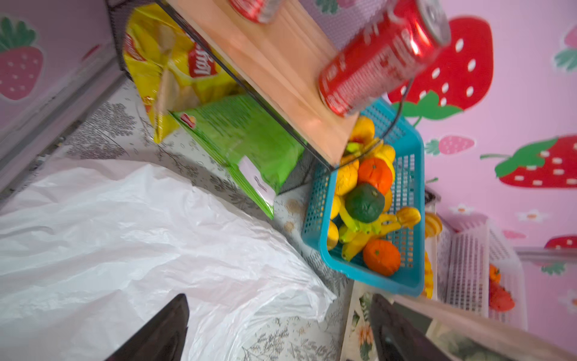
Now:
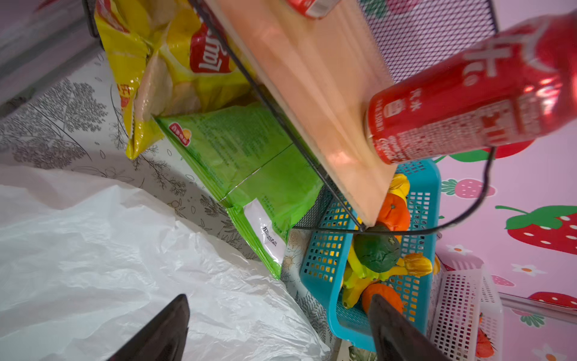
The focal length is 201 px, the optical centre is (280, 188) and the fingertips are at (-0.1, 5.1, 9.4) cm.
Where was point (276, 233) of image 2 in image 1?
[265, 182]
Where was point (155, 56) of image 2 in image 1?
[165, 69]
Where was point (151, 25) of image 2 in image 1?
[161, 51]
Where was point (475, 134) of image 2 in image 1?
[381, 75]
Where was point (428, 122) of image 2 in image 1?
[352, 74]
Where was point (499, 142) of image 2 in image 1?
[397, 76]
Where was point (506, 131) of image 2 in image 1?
[397, 67]
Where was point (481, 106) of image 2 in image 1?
[376, 54]
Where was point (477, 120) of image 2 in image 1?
[378, 65]
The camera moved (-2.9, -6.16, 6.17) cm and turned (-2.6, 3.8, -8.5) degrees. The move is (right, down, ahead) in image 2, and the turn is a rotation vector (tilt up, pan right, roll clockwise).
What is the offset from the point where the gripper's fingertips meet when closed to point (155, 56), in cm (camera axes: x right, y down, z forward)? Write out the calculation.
Same point in image 1: (165, 69)
Lens distortion: small, but non-square pixels can throw off triangulation
Depth by eye: about 15.1 cm
Right of the camera: about -9.3 cm
Down from the camera: about -9.3 cm
Offset = (right, down, depth) - fingertips = (-9.3, -9.3, 15.1) - (-0.1, 5.1, 9.4) = (-9.2, -14.4, 5.7) cm
Would closing now pinch that exact spot? no
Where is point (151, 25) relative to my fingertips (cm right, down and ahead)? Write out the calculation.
Same point in image 1: (161, 51)
Lens distortion: small, but non-square pixels can throw off triangulation
Depth by eye: about 16.0 cm
Right of the camera: about -10.2 cm
Down from the camera: about -12.2 cm
Offset = (right, down, depth) - fingertips = (-10.2, -12.2, 16.0) - (-0.1, 5.1, 9.4) = (-10.1, -17.3, 6.6) cm
Would closing now pinch that exact spot? no
